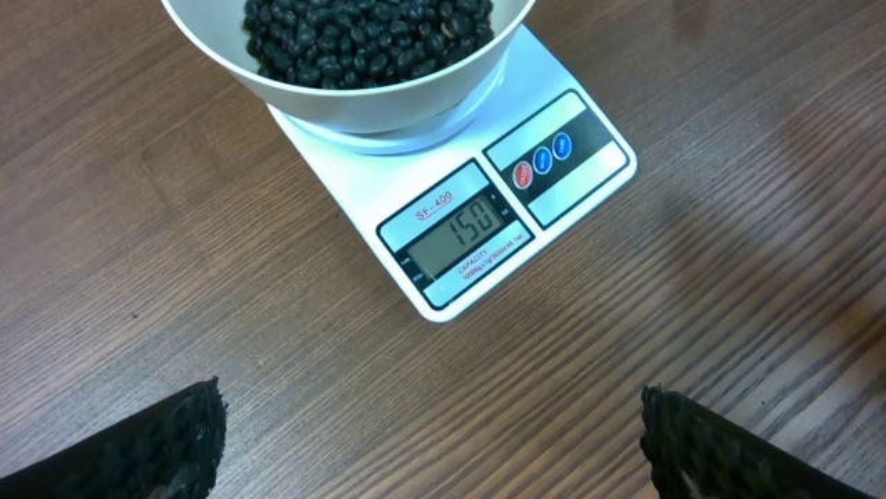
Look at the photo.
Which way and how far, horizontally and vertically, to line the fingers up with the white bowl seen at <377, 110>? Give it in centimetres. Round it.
left by 3, then up by 4
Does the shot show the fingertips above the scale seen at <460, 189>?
no
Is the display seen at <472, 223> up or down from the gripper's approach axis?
down
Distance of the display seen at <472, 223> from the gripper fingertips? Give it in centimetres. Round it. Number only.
16
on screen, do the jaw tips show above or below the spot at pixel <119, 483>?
above
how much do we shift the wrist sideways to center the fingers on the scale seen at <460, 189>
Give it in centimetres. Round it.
right by 1
